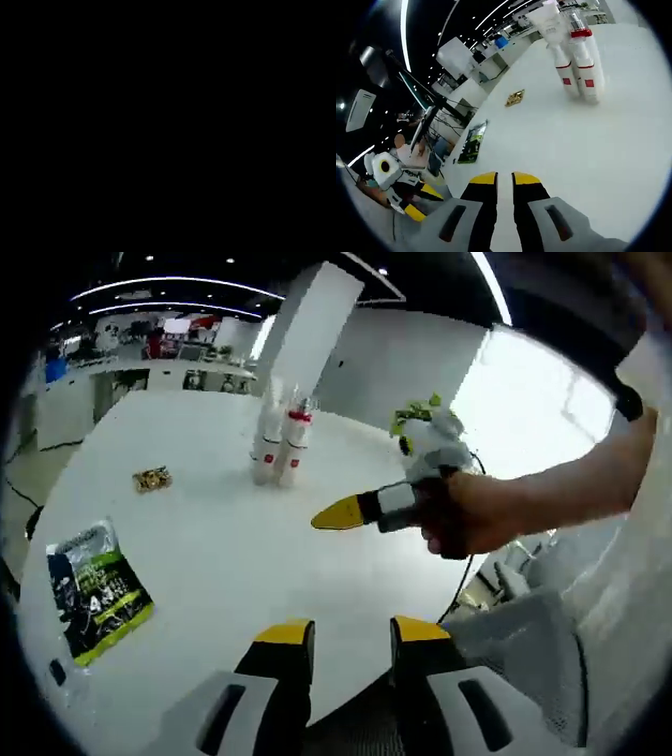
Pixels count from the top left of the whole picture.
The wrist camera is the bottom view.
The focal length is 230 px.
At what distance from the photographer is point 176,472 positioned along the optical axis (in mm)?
303

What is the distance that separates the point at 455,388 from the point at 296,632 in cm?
278.9

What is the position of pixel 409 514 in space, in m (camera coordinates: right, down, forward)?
(0.069, 0.009, 0.209)

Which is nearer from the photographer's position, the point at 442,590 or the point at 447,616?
the point at 447,616

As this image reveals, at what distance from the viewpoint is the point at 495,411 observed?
1.847m

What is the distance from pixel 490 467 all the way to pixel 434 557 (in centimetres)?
214.5

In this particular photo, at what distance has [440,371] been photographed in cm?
216.0

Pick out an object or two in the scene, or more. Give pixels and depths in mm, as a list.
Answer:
- round white table [209, 546]: 231 mm

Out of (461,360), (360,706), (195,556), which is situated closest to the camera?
(360,706)

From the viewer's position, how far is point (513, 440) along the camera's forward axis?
1.762m

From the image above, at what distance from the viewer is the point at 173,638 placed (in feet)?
0.427

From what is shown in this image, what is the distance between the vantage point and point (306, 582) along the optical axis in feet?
0.839

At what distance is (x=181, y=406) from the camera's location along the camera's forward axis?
1.784ft

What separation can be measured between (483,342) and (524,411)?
0.978 meters

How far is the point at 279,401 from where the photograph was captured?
0.341 meters

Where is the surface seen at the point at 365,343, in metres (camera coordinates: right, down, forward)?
(0.388, -2.385, 2.732)

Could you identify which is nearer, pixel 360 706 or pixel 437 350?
pixel 360 706

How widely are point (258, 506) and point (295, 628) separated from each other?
0.867 feet
